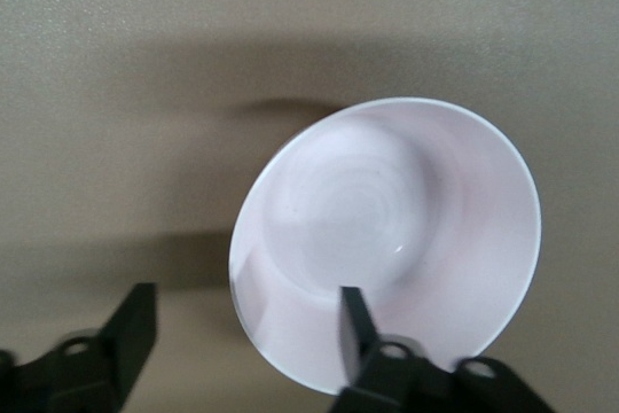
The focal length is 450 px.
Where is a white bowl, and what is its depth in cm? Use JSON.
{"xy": [402, 200], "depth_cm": 19.4}
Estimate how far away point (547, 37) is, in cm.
19.7
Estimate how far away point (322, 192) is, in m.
0.188
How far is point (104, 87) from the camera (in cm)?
17.4
